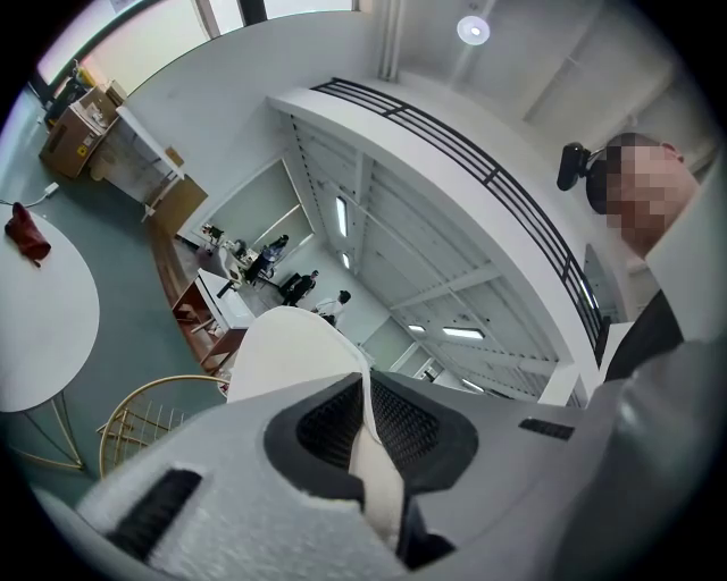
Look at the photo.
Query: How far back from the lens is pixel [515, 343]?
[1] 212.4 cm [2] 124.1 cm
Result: [1] 212.4 cm
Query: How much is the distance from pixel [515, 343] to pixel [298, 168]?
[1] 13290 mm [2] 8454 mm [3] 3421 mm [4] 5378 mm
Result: [4] 5378 mm
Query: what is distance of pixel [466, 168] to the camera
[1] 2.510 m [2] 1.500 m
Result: [2] 1.500 m
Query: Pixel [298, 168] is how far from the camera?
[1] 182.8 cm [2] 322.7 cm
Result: [2] 322.7 cm
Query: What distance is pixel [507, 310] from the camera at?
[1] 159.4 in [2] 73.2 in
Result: [2] 73.2 in
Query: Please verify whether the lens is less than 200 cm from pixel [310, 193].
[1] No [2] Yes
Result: [1] No
